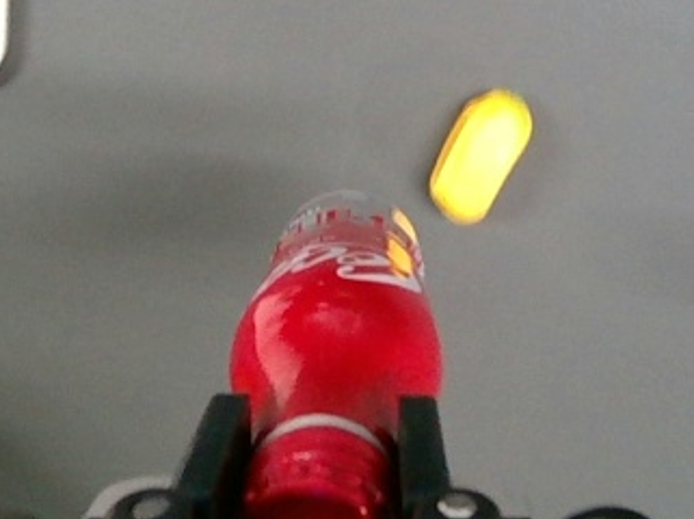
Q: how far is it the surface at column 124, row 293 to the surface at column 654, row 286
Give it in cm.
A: About 35.6 centimeters.
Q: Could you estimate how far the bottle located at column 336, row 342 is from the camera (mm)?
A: About 171 millimeters.
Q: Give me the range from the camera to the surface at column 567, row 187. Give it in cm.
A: About 52.8 centimeters.
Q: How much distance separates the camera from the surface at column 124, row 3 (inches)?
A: About 19.8 inches.
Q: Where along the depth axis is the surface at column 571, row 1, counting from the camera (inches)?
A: About 19.0 inches.
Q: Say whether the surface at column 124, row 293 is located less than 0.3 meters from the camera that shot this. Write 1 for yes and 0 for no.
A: 0
